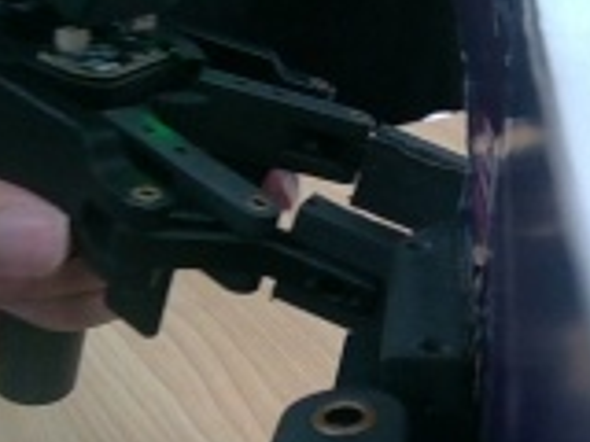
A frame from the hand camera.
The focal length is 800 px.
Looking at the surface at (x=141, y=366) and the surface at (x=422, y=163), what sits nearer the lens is the surface at (x=422, y=163).
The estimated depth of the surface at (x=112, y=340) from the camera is 43 centimetres.
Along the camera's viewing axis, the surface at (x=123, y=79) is 20 centimetres out.
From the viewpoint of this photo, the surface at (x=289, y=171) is 24 centimetres away.
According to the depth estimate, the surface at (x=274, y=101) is 23 centimetres from the camera.
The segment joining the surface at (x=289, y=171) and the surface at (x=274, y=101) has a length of 2 centimetres.
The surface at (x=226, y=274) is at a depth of 17 centimetres.
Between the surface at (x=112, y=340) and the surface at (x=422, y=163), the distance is 26 centimetres.
